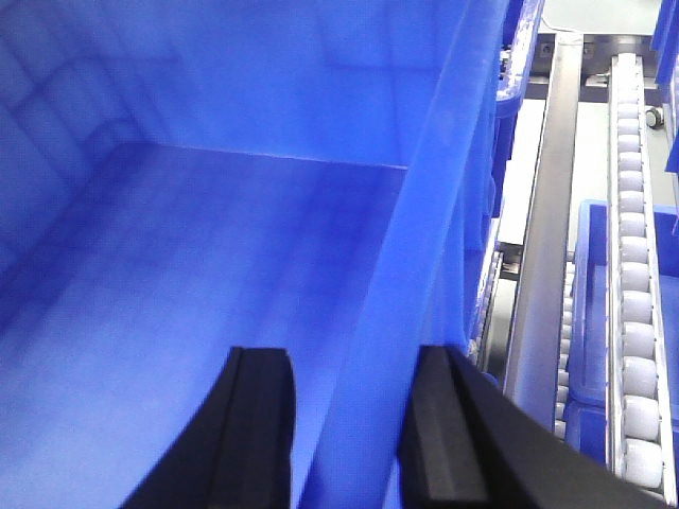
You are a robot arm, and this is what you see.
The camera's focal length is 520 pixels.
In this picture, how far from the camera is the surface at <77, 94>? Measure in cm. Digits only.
38.1

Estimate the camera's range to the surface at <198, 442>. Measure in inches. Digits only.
3.2

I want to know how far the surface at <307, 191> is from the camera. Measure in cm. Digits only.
35.2

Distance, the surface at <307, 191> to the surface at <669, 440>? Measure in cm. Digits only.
30.6

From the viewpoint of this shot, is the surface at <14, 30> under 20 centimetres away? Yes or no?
no

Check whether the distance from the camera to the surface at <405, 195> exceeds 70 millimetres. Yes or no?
yes

